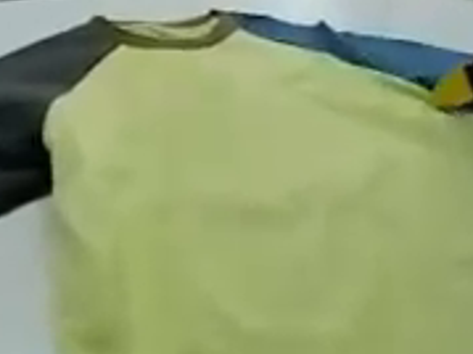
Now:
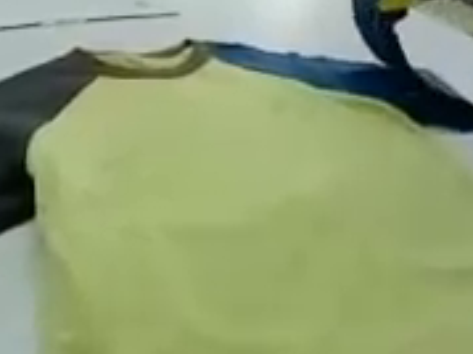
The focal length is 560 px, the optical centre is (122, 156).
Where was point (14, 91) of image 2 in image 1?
[32, 59]
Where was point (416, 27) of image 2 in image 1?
[441, 4]
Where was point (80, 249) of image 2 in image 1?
[98, 228]
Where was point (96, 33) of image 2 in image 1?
[117, 1]
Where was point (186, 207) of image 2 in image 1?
[210, 184]
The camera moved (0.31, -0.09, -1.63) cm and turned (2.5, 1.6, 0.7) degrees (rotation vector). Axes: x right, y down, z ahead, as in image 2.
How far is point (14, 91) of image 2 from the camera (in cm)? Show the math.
Match in image 1: (32, 59)
Lens distortion: small
Corrected for the turn = (32, 59) rotated by (-2.5, -1.6, -0.7) degrees = (15, 85)
Parallax in y = 85 - 91 = -6 px, too small to triangulate
Estimated depth ≈ 43.1 cm
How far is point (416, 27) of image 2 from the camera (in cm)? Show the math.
Match in image 1: (441, 4)
Lens distortion: too large to triangulate
Estimated depth ≈ 68.3 cm
